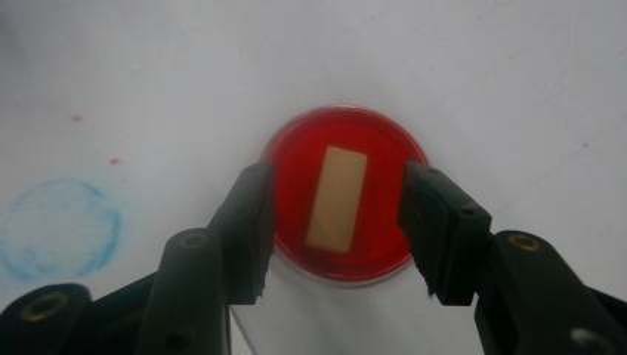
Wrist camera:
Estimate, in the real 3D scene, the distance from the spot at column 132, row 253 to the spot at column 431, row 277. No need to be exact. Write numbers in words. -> One hundred twenty-two millimetres
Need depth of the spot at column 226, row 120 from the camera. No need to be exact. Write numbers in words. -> One hundred fifty-seven millimetres
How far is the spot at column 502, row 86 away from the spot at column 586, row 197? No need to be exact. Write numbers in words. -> Seventy-one millimetres
